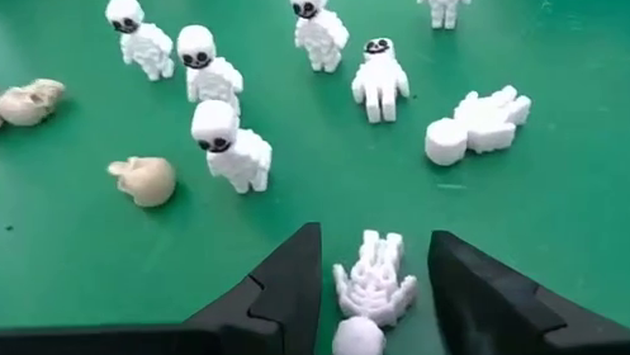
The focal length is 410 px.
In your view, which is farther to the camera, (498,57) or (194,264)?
(498,57)

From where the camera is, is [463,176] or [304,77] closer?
[463,176]

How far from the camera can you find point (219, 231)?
0.127 m

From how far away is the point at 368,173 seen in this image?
127mm

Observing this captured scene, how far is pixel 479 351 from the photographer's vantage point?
8.2cm

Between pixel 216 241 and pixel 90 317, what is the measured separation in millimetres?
40

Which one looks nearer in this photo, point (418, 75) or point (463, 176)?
point (463, 176)

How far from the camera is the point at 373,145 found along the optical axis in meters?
0.133

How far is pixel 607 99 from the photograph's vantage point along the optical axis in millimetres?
123

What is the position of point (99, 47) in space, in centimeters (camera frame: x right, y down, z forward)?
(-10.3, -6.3, 20.6)

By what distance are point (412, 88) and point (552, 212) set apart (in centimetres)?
6.3

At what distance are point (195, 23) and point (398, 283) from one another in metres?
0.158

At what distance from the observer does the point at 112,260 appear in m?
0.129

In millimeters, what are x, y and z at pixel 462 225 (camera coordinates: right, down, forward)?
(40, 13, 110)

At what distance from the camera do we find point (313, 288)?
9.3 cm

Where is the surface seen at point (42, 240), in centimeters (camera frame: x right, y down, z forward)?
(-8.8, 2.0, 14.0)

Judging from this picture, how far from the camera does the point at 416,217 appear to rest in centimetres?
11.5

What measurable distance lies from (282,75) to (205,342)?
13.3 centimetres

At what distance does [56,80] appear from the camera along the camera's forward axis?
19.6 centimetres

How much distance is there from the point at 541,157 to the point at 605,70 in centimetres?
4.5

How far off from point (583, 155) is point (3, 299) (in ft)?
0.582
